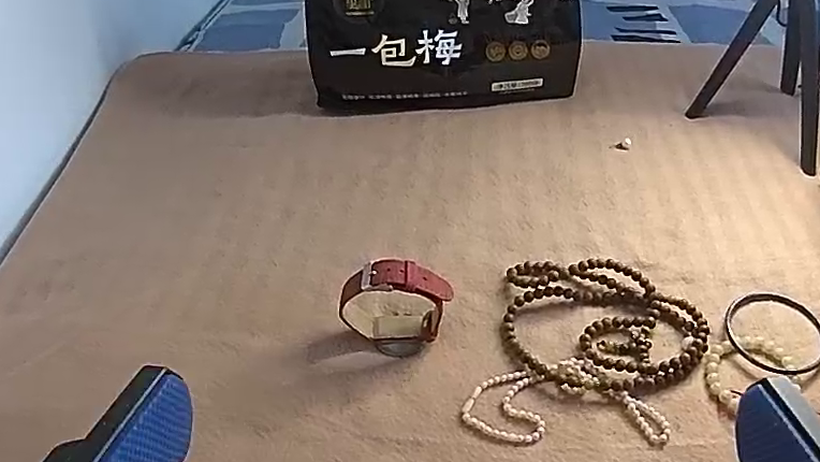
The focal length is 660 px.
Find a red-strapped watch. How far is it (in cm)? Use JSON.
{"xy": [390, 284], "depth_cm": 34.6}
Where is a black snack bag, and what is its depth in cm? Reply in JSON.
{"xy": [408, 17], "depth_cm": 53.8}
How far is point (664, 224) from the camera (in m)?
0.449
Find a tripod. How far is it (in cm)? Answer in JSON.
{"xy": [802, 61], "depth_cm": 48.2}
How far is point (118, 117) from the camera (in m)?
0.577
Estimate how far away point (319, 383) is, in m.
0.350
